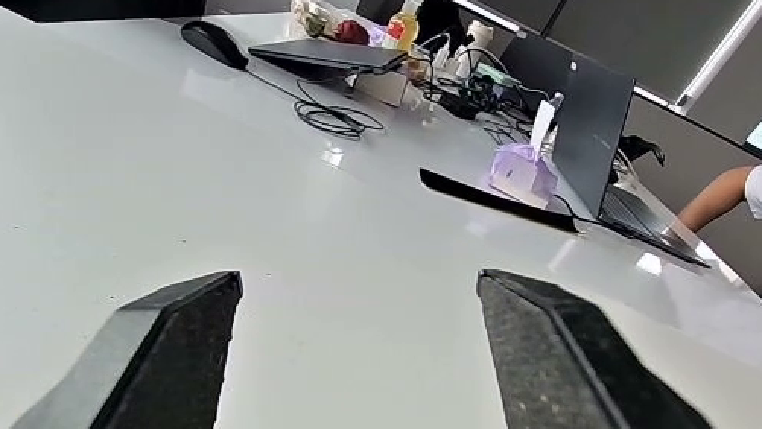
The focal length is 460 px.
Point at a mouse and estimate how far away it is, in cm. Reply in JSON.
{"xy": [204, 35], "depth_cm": 67.3}
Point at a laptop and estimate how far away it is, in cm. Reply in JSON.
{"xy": [593, 114], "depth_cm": 86.6}
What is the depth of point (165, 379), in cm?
6.9
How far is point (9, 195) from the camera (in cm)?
28.4
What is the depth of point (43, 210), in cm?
28.5
